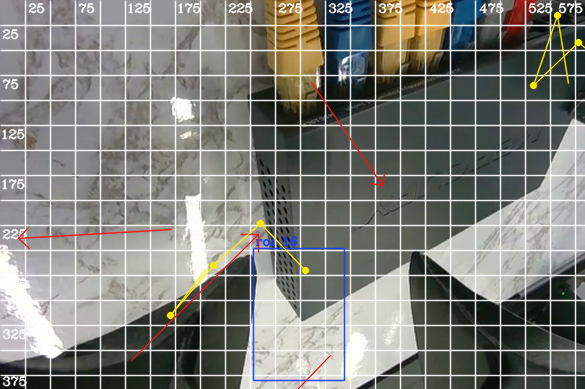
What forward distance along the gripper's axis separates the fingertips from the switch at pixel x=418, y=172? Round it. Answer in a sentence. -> Along the gripper's pointing direction, the switch at pixel x=418, y=172 lies ahead of the fingertips by 4 centimetres.
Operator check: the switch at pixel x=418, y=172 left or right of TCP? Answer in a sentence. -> From the hand's current position, the switch at pixel x=418, y=172 is to the right.
